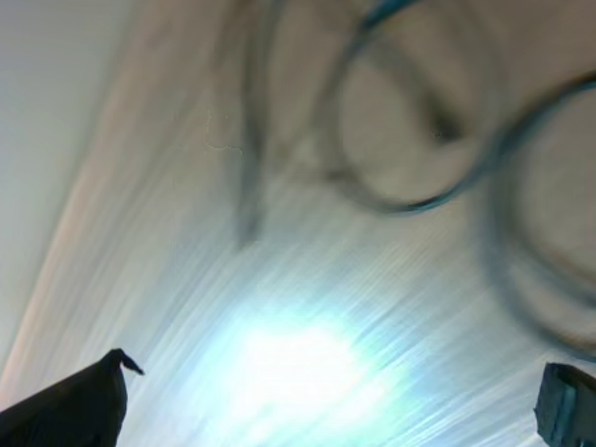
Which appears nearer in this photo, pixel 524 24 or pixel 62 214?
pixel 524 24

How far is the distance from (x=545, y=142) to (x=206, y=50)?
11.65 inches

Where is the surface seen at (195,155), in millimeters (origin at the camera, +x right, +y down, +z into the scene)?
(-95, -64, 422)

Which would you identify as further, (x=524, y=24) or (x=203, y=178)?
(x=203, y=178)

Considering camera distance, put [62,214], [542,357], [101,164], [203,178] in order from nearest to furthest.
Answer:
[542,357] → [203,178] → [101,164] → [62,214]

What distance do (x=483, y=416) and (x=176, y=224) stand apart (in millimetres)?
324

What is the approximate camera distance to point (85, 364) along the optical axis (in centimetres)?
59.2

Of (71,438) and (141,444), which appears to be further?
(141,444)

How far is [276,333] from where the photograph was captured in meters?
0.381

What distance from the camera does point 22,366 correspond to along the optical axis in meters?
0.714

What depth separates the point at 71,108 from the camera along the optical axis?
1.657 ft

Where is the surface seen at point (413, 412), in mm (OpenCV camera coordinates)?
(84, 136, 307)

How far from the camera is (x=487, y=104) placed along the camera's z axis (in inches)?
10.09

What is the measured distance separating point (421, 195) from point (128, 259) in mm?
355

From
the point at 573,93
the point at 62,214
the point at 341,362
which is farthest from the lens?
the point at 62,214

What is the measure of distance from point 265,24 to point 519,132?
21.9 cm

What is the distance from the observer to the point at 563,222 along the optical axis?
237 millimetres

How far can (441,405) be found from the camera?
0.962ft

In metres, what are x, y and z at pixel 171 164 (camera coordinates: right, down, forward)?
(-0.124, -0.058, 0.446)

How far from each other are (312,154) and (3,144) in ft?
1.171

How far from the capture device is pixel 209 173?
0.413 m

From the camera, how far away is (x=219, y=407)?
43.7cm

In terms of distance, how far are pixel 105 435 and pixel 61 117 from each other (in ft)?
1.631
